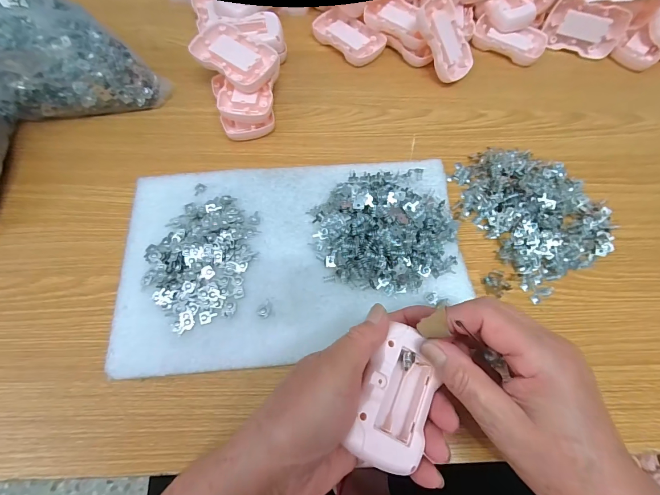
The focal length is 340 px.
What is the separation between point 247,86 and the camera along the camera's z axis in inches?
13.54

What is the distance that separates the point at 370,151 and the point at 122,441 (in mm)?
336

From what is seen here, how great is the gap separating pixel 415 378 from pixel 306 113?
0.971ft

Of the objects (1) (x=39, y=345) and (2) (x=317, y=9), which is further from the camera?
(2) (x=317, y=9)

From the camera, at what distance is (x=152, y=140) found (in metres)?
0.362

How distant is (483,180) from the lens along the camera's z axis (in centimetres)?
34.8

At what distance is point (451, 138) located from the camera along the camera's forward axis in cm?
38.0

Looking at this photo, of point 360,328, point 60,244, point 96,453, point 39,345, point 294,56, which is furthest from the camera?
point 294,56

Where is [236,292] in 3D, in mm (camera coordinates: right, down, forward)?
(-81, 39, 290)

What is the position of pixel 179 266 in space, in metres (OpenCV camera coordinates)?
(-0.131, 0.016, 0.294)

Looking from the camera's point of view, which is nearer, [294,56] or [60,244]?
[60,244]

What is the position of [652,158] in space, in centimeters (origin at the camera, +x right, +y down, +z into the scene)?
(36.6, -10.1, 38.2)

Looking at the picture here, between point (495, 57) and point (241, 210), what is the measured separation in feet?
1.243

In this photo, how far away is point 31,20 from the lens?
334mm

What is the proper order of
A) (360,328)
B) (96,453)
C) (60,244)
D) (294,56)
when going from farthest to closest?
(294,56) → (60,244) → (96,453) → (360,328)

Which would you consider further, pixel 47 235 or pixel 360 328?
pixel 47 235

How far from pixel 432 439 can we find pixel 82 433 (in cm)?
25.7

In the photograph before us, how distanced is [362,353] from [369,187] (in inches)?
6.53

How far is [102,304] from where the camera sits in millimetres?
293

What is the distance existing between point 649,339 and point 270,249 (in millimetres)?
349

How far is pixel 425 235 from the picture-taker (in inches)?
11.69

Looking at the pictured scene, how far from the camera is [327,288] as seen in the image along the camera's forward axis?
0.960 ft

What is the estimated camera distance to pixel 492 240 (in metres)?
0.331
